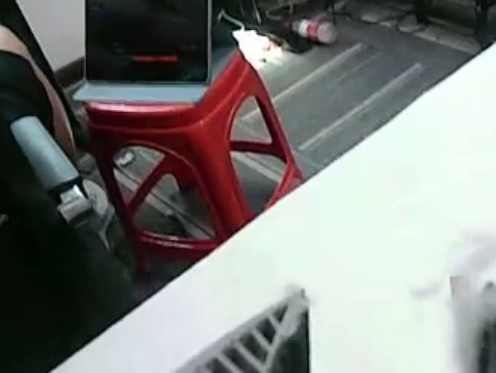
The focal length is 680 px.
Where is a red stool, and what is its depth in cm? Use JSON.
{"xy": [192, 141], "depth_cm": 124.3}
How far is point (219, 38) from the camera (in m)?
1.342
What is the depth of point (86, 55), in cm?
131.8
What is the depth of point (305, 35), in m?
2.248
